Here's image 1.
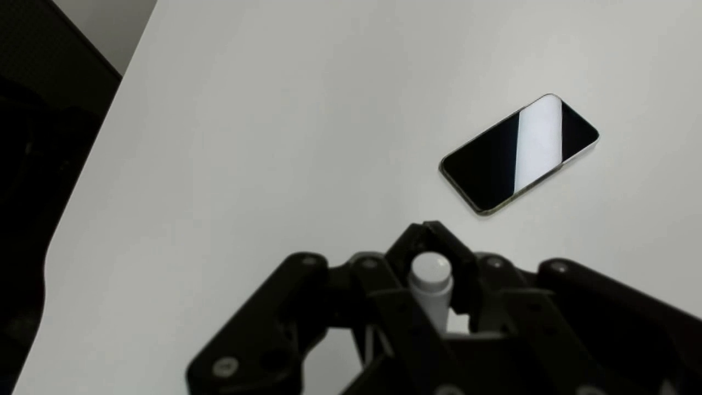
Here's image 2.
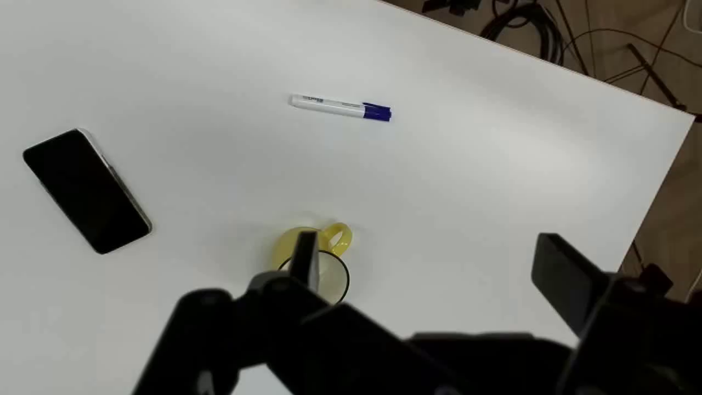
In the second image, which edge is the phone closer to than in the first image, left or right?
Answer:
Left.
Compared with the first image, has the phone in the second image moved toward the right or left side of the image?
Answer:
Left.
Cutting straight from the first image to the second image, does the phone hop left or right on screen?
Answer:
Left.
